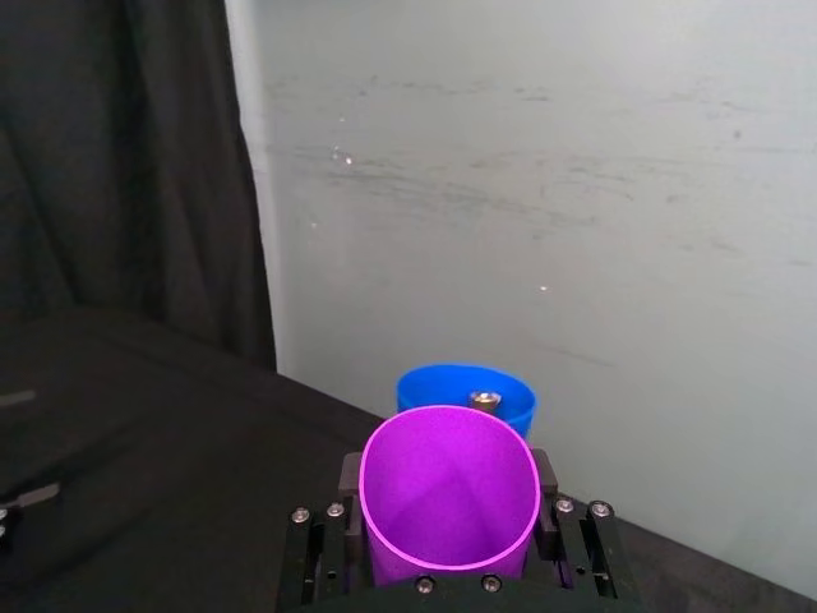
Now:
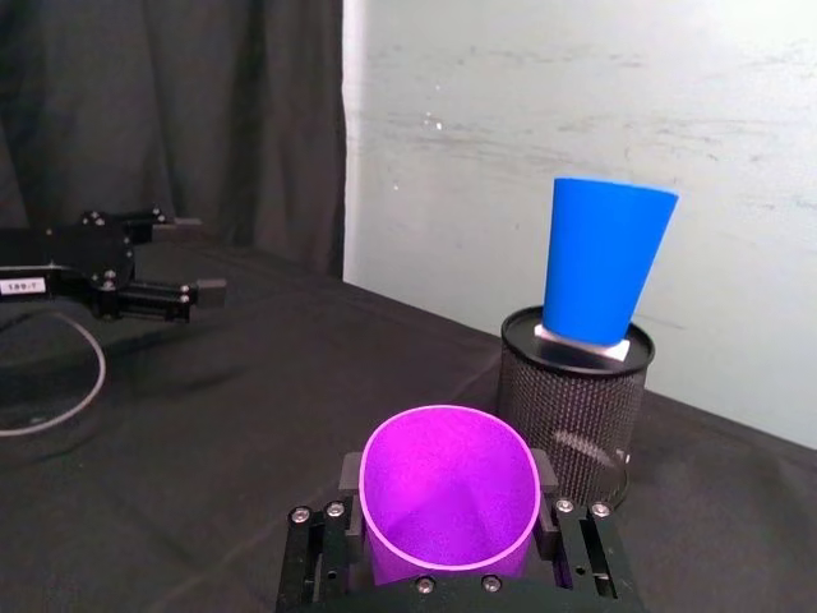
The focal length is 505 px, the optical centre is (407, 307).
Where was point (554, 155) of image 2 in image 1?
[470, 192]
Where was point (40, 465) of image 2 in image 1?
out of view
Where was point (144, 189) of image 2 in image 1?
[24, 266]
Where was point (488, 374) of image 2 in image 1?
hidden
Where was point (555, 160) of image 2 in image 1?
[472, 198]
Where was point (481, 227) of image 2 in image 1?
[405, 266]
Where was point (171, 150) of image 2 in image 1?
[49, 219]
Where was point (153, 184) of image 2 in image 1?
[34, 259]
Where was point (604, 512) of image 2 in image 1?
on the gripper
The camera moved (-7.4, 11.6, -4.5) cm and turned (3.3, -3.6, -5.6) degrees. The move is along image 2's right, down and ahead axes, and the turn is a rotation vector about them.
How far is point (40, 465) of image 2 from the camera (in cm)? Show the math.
In image 1: out of view, so can't triangulate
Depth by eye ≈ 30.1 cm
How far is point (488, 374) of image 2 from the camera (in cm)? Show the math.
In image 1: hidden, so can't triangulate
Depth by eye ≈ 44.1 cm
